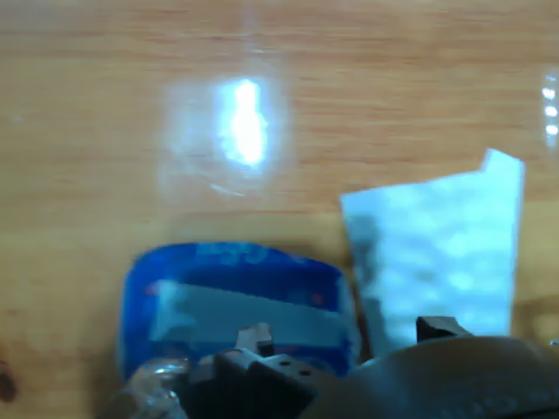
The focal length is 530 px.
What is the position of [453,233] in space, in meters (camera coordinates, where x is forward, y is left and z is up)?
(0.349, -0.113, -0.016)

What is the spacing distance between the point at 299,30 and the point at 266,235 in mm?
131

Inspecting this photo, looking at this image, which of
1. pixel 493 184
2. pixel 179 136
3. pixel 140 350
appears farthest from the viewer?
pixel 493 184

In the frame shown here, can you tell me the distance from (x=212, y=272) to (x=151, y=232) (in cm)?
5.2

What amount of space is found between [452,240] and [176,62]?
0.688 feet

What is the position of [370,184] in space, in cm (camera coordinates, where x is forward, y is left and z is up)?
(34.2, -5.9, 1.6)

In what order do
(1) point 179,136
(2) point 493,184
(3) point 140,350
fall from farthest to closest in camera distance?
1. (2) point 493,184
2. (1) point 179,136
3. (3) point 140,350

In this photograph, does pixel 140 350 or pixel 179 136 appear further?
pixel 179 136

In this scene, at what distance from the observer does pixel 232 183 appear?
333 millimetres

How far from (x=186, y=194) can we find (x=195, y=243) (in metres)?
0.031

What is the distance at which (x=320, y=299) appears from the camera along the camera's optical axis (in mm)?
312

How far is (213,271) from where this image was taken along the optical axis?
308 mm

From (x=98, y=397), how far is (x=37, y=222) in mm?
118

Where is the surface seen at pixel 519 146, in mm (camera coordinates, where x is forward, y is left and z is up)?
(351, -155, 41)

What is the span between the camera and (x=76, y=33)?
0.319m

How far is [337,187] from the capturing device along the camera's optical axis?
340mm

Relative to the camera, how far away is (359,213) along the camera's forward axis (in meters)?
0.343

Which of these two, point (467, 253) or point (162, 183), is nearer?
point (162, 183)

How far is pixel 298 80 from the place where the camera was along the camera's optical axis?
33.4cm

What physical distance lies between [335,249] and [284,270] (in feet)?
0.152

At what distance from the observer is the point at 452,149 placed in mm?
347

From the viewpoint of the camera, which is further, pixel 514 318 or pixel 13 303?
pixel 514 318

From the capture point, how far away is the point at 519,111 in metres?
0.350
